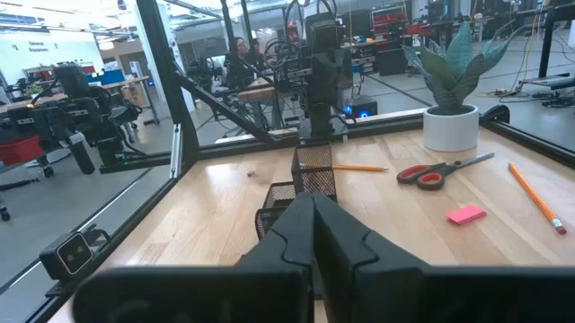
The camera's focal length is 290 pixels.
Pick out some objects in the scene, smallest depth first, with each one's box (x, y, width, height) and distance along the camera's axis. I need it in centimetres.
- orange pencil: [509, 163, 58, 72]; 32.9 cm
- black mesh pen holder: [291, 142, 46, 60]; 36.4 cm
- pink sticky note pad: [447, 205, 39, 20]; 37.5 cm
- red handled scissors: [396, 153, 98, 37]; 48.0 cm
- black mesh pen holder: [262, 182, 34, 26]; 48.7 cm
- green plant white pot: [423, 105, 56, 47]; 55.2 cm
- red plastic bin: [407, 23, 24, 13]; 435.1 cm

